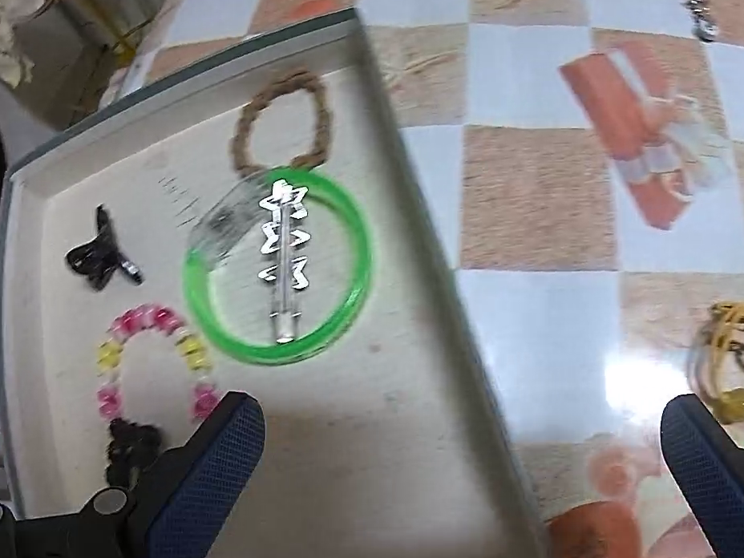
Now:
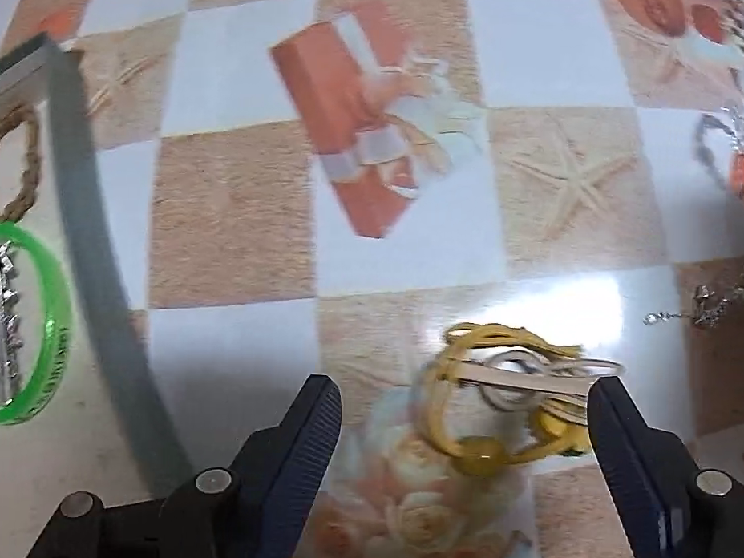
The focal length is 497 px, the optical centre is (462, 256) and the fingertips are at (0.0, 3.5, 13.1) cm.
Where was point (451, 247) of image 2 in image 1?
[716, 243]
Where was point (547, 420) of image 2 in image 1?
out of view
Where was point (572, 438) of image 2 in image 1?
out of view
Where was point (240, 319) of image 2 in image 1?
[550, 283]
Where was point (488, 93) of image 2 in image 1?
[730, 129]
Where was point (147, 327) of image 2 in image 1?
[459, 284]
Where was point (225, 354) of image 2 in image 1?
[536, 311]
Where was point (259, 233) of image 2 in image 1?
[567, 215]
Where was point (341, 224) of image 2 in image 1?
[635, 215]
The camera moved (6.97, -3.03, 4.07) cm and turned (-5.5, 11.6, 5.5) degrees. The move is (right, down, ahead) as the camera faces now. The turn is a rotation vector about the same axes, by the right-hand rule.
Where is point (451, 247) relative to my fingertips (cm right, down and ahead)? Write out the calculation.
In image 1: (716, 243)
Lens distortion: too large to triangulate
Estimated depth ≈ 16.7 cm
Right of the camera = (x − centre x) × depth ÷ focal length = (451 − 462) × 16.7 ÷ 497 = -0.4 cm
Down from the camera = (y − centre y) × depth ÷ focal length = (247 − 256) × 16.7 ÷ 497 = -0.3 cm
Offset = (right, down, depth) − fingertips = (-0.4, -0.3, 16.7) − (0.0, 3.5, 13.1) = (-0.4, -3.8, 3.6) cm
Between the fingers? no
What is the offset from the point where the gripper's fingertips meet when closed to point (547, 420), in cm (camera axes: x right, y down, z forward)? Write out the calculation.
In image 1: out of view, so can't triangulate
Estimated depth ≈ 15.0 cm
Right of the camera ≈ 2.7 cm
Down from the camera ≈ 5.2 cm
Offset = (right, down, depth) − fingertips = (2.7, 5.2, 15.0) − (0.0, 3.5, 13.1) = (2.7, 1.7, 1.9) cm
Between the fingers? no
